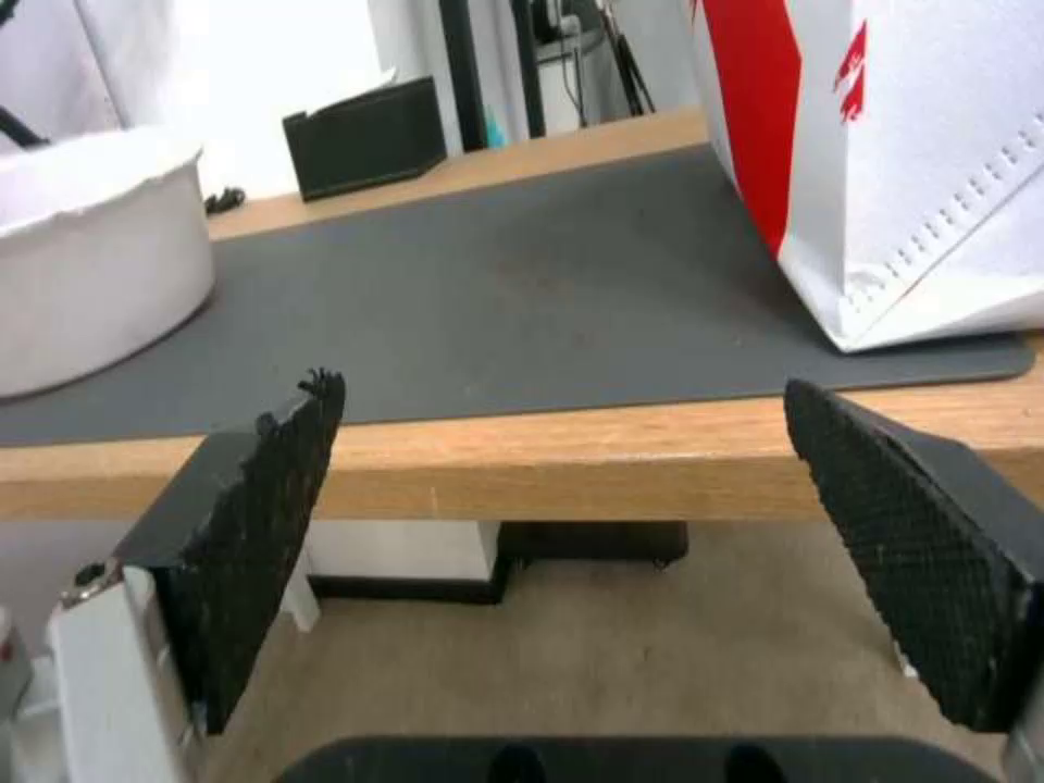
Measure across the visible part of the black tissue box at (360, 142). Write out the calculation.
Real span ≈ 22.4 cm
Edge pixels: (293, 160), (439, 122)
Apparent span = √((439 − 293)² + (160 − 122)²) = 151 px
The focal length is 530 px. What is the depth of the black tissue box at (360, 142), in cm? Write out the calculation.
Depth = focal length × real span / apparent span = 530 × 22.4 / 151 = 78.6 cm
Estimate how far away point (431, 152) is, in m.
0.81
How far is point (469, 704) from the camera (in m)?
1.06
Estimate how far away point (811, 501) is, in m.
0.21
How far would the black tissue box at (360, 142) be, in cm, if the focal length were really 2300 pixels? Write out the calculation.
Depth = focal length × real span / apparent span = 2300 × 22.4 / 151 = 341.2 cm
